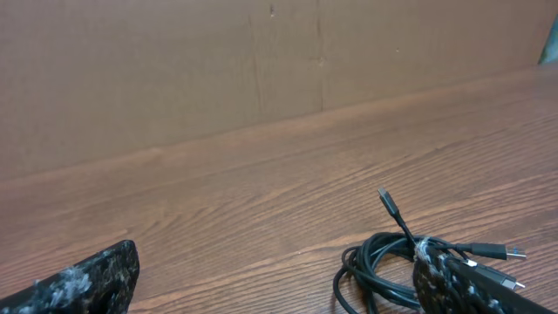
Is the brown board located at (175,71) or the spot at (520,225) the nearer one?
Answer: The spot at (520,225).
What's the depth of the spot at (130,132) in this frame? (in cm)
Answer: 56.8 cm.
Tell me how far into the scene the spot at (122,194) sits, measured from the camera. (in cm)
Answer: 44.9 cm.
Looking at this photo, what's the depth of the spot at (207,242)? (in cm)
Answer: 34.1 cm.
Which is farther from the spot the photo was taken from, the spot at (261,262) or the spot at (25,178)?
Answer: The spot at (25,178).
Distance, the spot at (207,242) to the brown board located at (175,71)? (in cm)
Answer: 35.7 cm.
